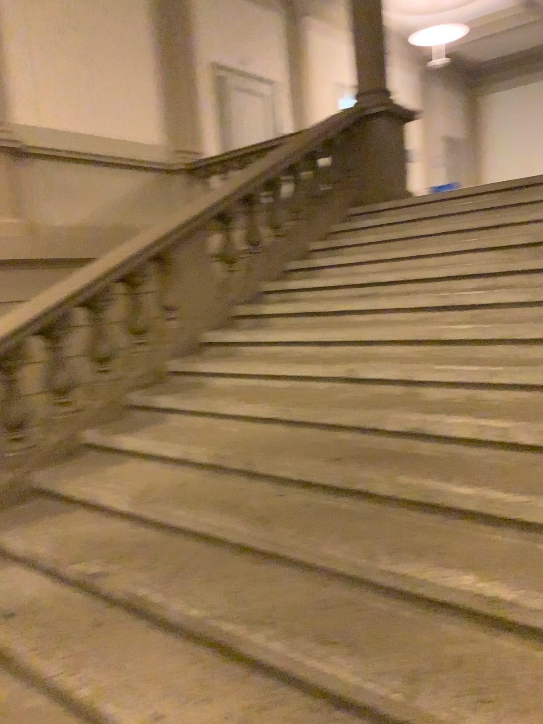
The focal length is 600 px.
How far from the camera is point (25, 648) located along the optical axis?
2.10 meters

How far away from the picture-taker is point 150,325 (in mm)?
3975

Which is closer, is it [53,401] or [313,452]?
[313,452]

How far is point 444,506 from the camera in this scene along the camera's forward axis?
209 cm

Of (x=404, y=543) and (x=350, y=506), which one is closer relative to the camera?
(x=404, y=543)

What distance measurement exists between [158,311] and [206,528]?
2.04 meters

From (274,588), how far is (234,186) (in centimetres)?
330

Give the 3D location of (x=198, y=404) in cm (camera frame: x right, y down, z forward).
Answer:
(-40, 28, 329)

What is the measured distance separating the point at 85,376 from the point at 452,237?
8.25ft

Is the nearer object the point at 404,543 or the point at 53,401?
the point at 404,543

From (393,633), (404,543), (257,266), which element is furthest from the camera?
(257,266)

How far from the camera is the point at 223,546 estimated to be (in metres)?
2.29

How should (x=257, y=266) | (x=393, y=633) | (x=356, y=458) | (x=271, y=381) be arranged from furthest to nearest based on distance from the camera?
(x=257, y=266)
(x=271, y=381)
(x=356, y=458)
(x=393, y=633)

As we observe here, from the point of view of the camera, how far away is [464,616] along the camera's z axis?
1.73 metres

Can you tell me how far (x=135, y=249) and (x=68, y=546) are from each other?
1.92 meters

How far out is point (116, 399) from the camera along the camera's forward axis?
3645mm

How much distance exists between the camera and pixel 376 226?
4.77 m

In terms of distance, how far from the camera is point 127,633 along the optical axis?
210cm

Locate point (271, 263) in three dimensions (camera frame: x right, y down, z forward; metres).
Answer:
(0.01, -0.72, 4.75)

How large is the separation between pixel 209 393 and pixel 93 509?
919 mm

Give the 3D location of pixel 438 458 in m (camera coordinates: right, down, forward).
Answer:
(0.64, 0.40, 2.30)

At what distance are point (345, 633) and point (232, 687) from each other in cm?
38

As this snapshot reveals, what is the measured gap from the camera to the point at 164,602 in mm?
2035
